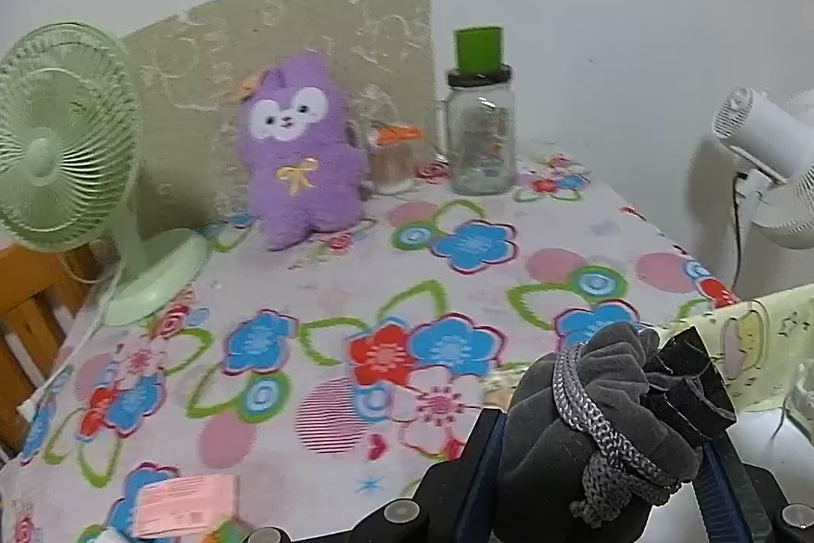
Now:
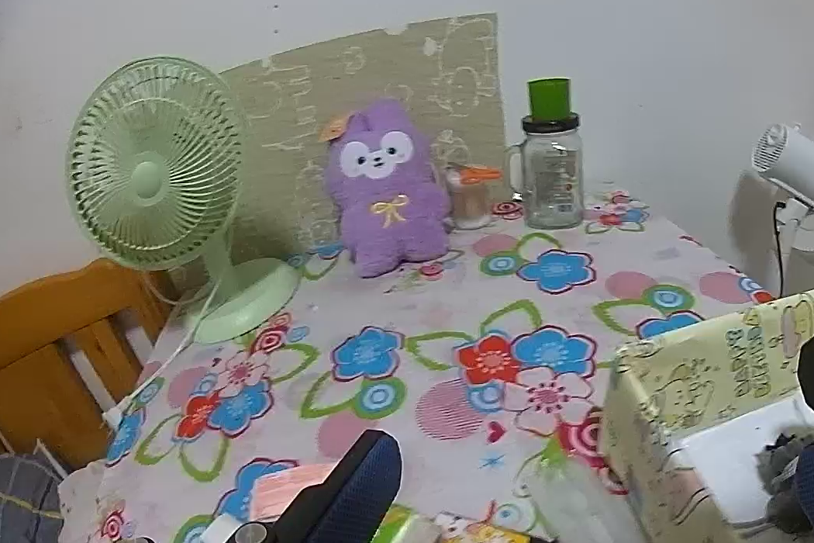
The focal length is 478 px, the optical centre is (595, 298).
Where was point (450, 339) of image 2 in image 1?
[343, 327]
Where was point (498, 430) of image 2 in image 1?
[380, 445]
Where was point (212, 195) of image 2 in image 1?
[105, 171]
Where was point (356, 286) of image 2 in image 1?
[263, 261]
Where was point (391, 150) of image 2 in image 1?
[303, 109]
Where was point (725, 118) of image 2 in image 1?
[686, 78]
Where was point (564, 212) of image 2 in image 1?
[491, 177]
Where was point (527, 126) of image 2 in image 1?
[453, 79]
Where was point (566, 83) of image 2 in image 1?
[497, 31]
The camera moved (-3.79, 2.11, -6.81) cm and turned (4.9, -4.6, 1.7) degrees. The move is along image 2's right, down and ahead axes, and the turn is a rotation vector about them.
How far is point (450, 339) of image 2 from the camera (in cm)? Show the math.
Match in image 1: (343, 327)
Lens distortion: too large to triangulate
Depth by eye ≈ 42.4 cm
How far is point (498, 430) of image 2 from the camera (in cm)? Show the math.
Match in image 1: (380, 445)
Lens distortion: too large to triangulate
Depth by eye ≈ 33.2 cm
